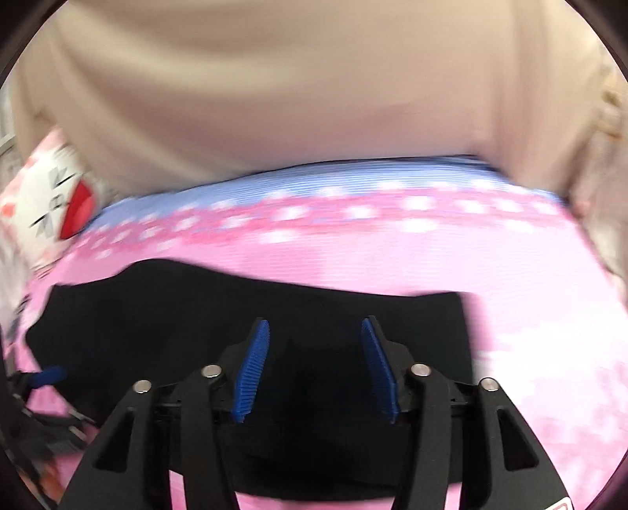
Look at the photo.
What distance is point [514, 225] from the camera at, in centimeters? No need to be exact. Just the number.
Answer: 28
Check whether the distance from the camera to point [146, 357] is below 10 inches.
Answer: yes
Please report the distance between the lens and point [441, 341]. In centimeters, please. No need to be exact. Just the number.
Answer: 16
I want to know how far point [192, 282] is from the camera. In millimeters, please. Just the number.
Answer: 228
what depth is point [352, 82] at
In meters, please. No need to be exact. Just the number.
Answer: 0.25
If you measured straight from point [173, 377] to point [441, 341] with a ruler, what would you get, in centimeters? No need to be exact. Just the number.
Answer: 22
